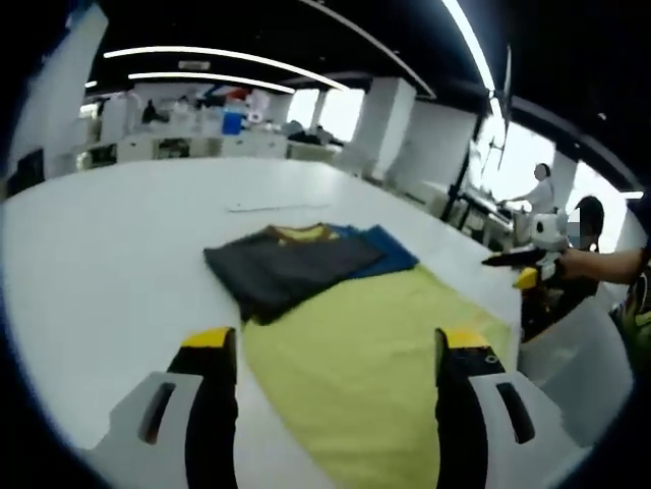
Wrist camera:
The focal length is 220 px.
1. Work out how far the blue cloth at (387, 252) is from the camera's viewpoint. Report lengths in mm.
411 millimeters or so.
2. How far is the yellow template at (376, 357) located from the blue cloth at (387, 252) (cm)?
approx 23.8 centimeters
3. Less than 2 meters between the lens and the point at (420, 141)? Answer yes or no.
no
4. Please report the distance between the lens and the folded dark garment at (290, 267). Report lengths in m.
Close to 0.292 meters.
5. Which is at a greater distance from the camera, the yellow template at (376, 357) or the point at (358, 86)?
I'd go with the point at (358, 86).
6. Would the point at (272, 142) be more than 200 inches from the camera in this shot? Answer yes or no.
no
